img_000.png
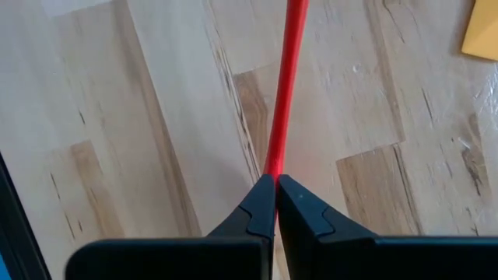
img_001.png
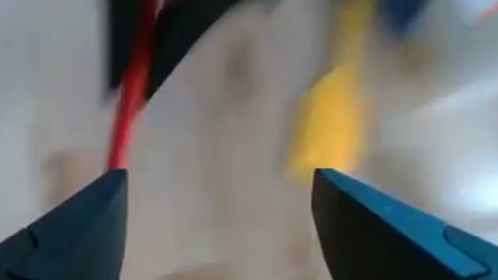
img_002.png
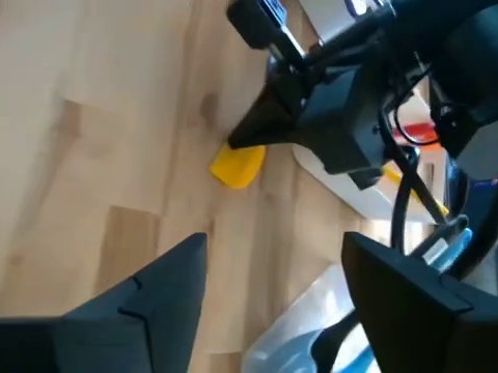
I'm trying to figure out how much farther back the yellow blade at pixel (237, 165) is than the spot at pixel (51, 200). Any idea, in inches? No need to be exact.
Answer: 4 in.
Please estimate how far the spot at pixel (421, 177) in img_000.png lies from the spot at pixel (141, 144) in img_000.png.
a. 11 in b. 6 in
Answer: b
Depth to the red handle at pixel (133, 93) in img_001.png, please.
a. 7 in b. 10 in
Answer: a
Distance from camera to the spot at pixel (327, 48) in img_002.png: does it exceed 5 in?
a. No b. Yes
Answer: b
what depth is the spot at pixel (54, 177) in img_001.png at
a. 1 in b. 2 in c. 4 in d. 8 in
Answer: d
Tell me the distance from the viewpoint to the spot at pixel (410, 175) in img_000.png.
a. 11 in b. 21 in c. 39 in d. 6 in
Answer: d
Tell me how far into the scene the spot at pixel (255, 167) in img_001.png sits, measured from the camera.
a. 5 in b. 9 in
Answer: b
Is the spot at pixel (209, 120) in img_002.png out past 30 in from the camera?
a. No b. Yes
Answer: a
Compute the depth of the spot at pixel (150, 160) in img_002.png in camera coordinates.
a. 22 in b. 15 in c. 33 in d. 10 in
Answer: d
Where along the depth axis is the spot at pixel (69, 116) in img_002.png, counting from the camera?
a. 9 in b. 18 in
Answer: a
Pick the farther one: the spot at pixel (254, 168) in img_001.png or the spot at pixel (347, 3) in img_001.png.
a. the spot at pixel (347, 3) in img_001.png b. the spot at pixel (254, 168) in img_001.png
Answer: a
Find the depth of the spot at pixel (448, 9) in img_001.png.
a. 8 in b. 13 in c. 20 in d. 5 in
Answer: b
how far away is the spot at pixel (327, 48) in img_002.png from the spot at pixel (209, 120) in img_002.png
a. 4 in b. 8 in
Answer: a
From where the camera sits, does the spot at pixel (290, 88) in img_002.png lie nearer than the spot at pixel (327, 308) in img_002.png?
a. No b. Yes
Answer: b
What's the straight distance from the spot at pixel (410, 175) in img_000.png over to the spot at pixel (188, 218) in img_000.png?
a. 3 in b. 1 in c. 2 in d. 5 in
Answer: d
